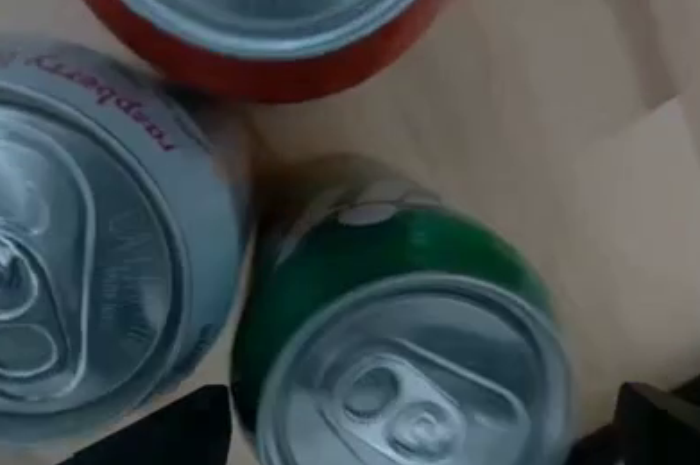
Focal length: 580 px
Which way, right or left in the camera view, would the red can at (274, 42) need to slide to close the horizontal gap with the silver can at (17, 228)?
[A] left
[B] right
A
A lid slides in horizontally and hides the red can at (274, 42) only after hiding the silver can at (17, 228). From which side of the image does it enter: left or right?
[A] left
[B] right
A
